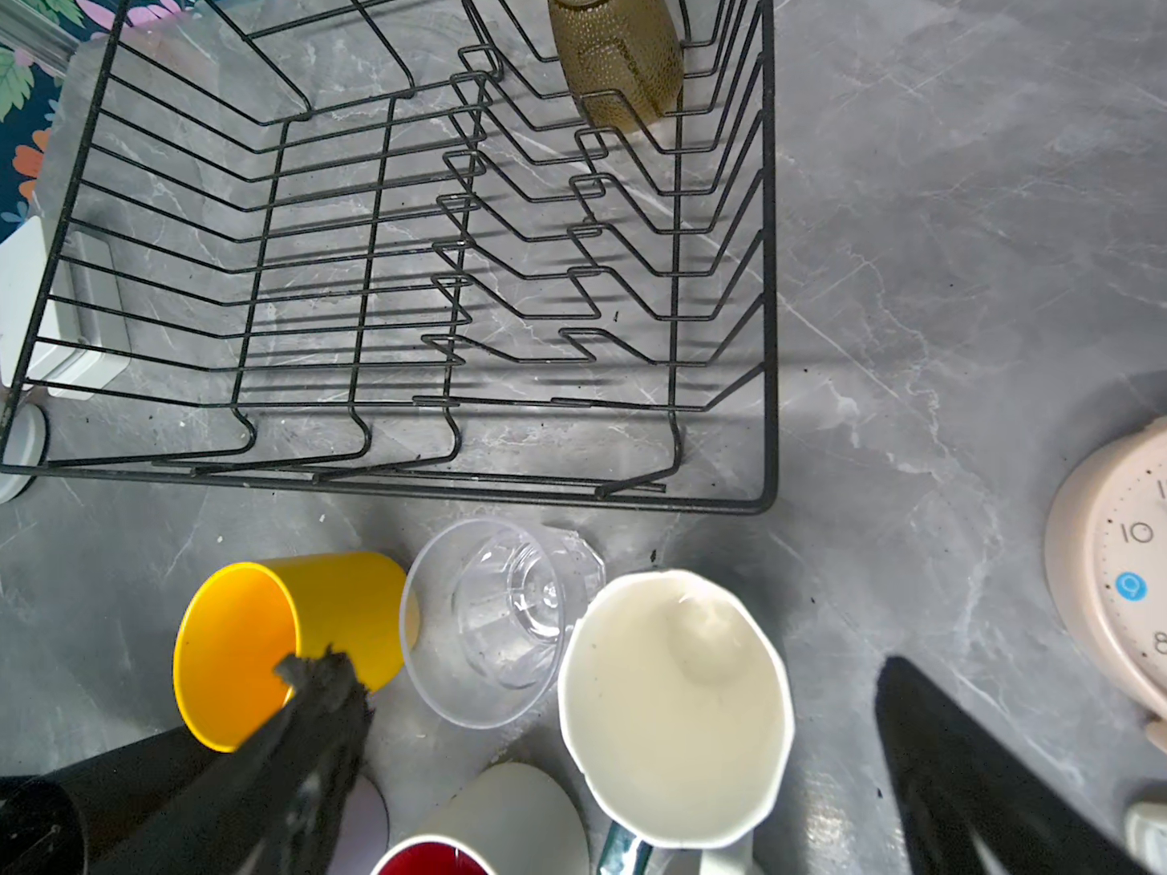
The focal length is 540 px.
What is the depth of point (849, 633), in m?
0.275
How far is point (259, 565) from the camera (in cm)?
27.3
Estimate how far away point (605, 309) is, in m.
0.349
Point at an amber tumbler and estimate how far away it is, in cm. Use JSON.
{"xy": [613, 27], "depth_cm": 28.1}
